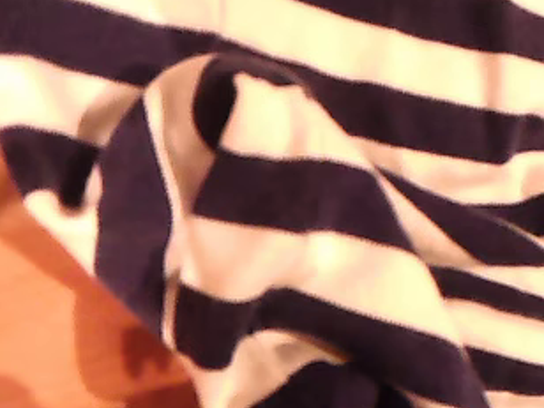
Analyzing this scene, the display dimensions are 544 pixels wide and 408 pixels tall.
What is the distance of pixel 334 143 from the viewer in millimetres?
133

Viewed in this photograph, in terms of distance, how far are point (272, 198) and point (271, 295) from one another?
0.02 m

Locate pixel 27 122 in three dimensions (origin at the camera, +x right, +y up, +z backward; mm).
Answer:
(-35, 12, -121)

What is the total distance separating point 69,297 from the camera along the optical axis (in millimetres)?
132

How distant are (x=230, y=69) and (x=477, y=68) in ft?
0.17

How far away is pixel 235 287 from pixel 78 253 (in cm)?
2.4

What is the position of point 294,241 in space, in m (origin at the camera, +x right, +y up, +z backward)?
(0.004, -0.006, -0.128)

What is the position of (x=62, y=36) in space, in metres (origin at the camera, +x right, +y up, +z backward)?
(-0.030, 0.024, -0.123)

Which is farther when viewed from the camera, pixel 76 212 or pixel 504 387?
pixel 504 387

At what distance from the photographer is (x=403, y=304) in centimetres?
12.9

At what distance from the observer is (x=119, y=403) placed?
0.447 ft

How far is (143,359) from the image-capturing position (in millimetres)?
137

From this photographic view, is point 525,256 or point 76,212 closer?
point 76,212

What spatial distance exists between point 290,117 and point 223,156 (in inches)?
0.51

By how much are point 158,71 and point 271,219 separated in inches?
1.15

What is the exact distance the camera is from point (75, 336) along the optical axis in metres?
0.13

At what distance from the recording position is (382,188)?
136mm

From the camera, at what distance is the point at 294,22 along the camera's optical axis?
14.0 cm

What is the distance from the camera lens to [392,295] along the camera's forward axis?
0.425 ft

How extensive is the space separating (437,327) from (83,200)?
0.197ft
